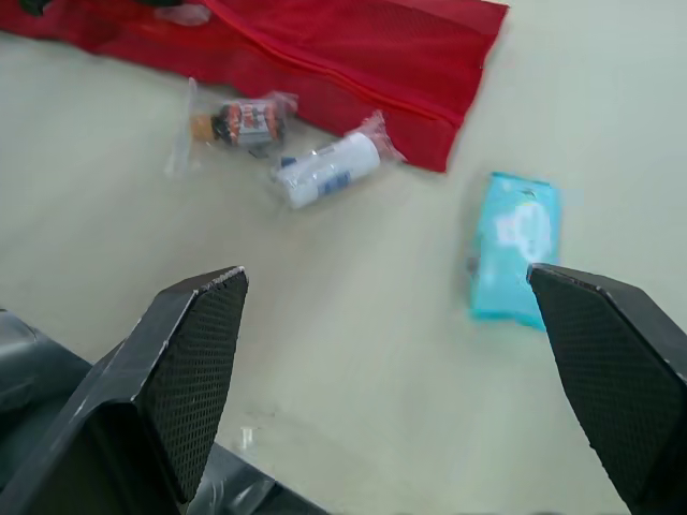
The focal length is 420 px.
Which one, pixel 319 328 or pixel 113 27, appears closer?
pixel 319 328

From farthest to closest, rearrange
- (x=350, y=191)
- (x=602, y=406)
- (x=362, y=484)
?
1. (x=350, y=191)
2. (x=362, y=484)
3. (x=602, y=406)

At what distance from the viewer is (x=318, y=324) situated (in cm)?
22.9

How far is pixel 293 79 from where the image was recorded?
0.309 m

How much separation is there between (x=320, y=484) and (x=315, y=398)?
1.52 inches

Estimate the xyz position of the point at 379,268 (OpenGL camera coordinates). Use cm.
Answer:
(2.1, -0.6, -24.6)

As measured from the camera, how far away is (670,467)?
0.060 m

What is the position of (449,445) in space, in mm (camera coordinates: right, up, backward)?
(50, -90, -199)

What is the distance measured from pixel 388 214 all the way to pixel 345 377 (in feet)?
0.346

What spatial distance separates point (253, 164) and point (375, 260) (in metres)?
0.106

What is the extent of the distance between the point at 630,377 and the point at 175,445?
7.2 centimetres

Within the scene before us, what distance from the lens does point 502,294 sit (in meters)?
0.220

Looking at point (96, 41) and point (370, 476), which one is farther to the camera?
point (96, 41)

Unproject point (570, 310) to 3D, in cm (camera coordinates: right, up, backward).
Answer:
(4.6, -1.0, -8.4)

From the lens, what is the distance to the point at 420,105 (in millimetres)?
299

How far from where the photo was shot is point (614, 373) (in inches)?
2.76

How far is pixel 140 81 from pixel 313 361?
0.257 m

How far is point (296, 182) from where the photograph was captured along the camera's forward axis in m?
0.259

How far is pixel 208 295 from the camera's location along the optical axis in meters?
0.078

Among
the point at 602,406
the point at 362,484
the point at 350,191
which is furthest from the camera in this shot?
the point at 350,191

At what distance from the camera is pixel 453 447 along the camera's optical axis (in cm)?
19.9

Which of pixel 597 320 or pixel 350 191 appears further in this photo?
pixel 350 191

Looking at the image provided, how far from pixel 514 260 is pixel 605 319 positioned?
16.3cm
